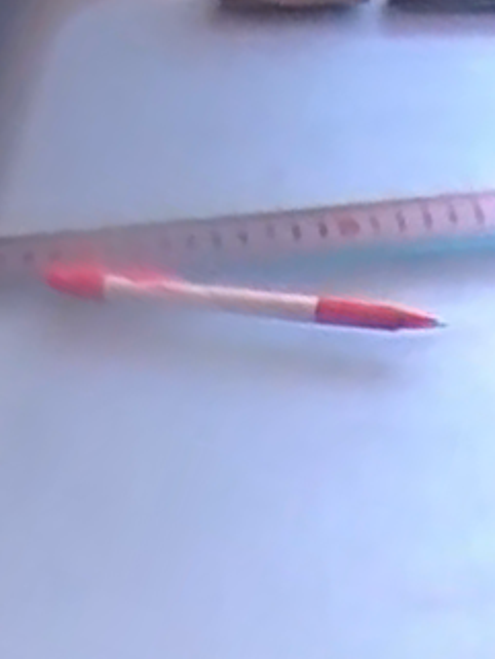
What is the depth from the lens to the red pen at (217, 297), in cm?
53.2
